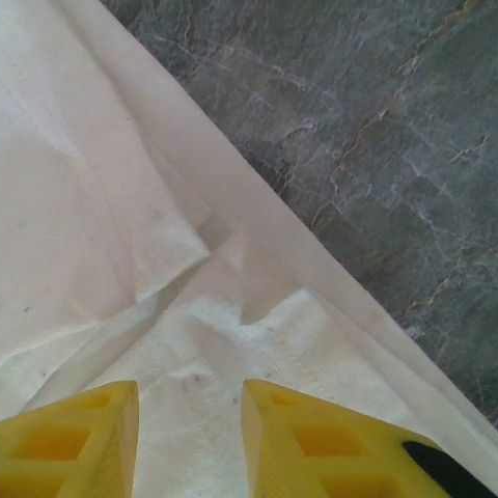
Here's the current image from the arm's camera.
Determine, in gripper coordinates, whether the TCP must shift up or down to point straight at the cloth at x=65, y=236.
up

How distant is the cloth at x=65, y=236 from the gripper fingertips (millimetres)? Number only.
54

